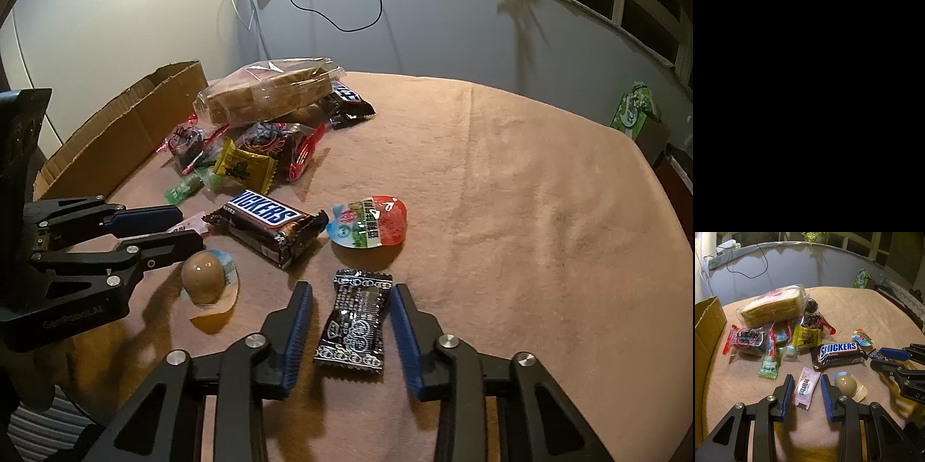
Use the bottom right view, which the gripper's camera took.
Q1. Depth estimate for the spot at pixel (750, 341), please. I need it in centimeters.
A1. 12.0 cm

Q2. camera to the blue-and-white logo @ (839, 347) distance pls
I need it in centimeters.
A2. 13.2 cm

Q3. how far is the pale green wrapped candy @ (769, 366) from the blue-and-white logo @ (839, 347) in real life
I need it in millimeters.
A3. 89 mm

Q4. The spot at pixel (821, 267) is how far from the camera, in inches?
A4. 22.1 in

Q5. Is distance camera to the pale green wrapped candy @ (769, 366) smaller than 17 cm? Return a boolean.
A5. true

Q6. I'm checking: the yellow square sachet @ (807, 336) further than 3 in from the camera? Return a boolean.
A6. true

